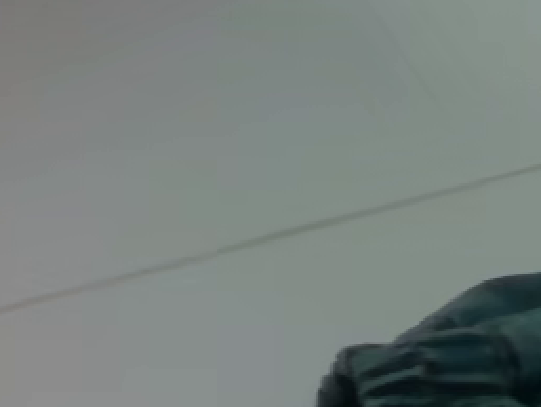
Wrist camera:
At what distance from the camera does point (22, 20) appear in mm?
799
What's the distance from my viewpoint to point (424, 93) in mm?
614
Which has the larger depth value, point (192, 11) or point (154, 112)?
point (192, 11)
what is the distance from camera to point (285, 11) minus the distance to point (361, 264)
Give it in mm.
327
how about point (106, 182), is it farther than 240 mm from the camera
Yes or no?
yes
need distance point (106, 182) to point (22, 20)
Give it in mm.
294
